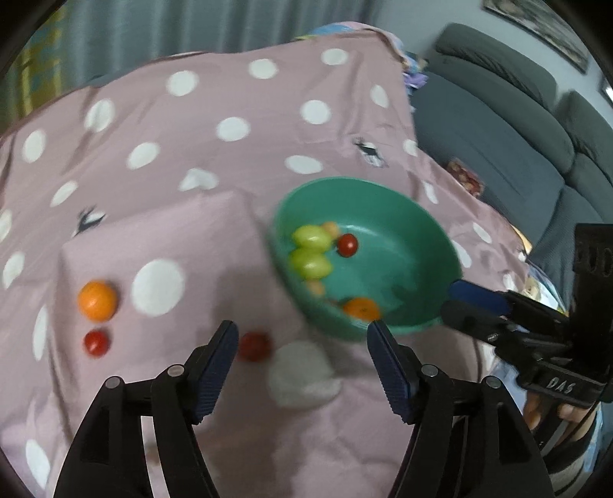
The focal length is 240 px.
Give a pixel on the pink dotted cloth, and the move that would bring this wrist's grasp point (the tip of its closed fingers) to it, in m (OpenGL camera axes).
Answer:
(192, 134), offset (-0.235, 0.300, -0.271)

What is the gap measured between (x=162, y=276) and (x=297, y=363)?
18.2cm

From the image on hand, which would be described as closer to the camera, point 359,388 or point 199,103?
point 359,388

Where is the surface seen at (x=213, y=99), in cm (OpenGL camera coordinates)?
(-20.5, 36.3, -41.0)

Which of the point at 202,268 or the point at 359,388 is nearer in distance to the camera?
the point at 359,388

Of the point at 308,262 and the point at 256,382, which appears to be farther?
the point at 308,262

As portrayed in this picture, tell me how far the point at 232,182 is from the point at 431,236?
307mm

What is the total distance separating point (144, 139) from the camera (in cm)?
36.0

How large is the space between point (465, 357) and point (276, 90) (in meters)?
0.643

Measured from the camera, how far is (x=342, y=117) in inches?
19.43

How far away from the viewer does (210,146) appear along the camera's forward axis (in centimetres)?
40.9

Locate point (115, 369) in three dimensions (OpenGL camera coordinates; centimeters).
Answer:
(-19.3, -11.1, -16.4)

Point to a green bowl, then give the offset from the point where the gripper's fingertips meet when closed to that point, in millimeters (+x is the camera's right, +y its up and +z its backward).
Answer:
(402,245), offset (139, 57, -182)

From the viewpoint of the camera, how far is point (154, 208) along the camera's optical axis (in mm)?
262

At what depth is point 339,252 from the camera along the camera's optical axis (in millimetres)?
303

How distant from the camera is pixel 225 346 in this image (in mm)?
93

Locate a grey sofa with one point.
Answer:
(517, 134)

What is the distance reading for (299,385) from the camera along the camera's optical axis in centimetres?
18.3

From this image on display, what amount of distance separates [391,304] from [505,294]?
147 mm

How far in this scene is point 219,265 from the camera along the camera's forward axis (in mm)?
254
